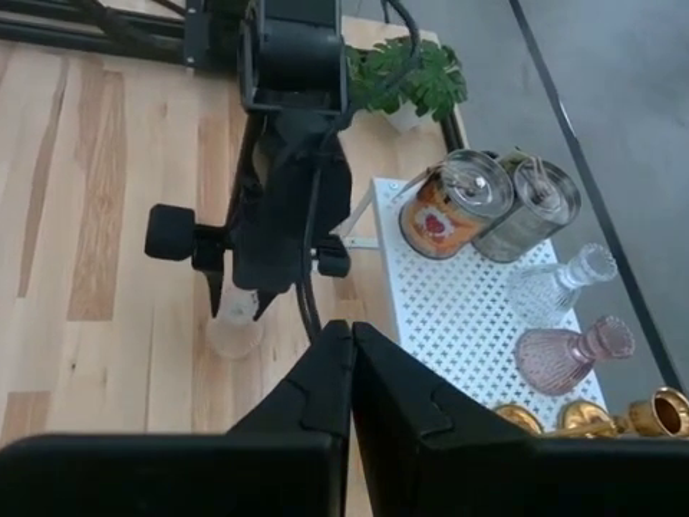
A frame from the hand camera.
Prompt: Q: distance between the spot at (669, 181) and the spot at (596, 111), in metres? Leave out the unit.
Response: 0.54

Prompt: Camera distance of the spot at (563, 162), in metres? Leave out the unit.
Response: 2.41

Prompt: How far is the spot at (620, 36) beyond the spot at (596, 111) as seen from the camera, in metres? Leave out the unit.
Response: 0.57

